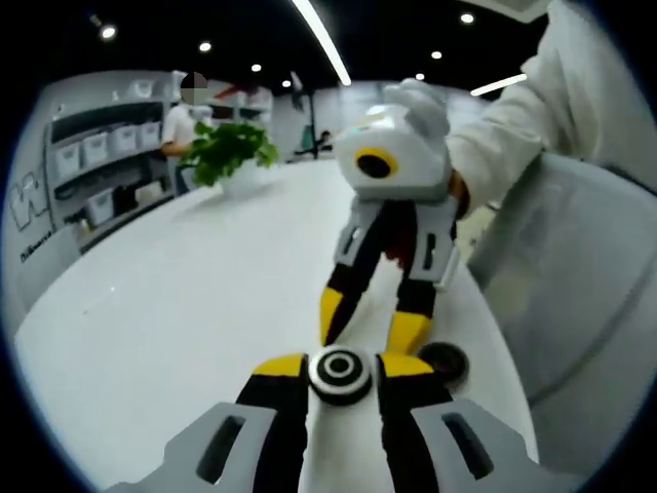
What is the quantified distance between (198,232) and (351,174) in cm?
43.0

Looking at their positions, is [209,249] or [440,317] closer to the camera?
[440,317]

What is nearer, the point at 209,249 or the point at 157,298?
the point at 157,298

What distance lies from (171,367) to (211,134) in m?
0.734

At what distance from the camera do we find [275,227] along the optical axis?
1.356 feet

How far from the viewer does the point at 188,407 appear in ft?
0.350

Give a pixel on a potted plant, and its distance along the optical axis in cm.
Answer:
(231, 154), 60.2 cm

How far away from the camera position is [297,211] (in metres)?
0.497

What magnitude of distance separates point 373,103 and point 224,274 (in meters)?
5.357

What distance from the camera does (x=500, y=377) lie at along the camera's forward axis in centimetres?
11.5

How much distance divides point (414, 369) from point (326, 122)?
5407 mm

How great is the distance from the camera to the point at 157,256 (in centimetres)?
33.9

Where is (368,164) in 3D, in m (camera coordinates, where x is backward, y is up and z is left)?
(-0.131, 0.056, -0.021)

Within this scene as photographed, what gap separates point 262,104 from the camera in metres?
3.519

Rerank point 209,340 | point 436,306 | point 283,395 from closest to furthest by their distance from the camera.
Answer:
point 283,395, point 209,340, point 436,306

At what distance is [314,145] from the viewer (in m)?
1.909

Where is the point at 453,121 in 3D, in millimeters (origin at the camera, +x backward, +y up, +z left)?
(-3901, 3059, -2769)

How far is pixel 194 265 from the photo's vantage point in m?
0.297
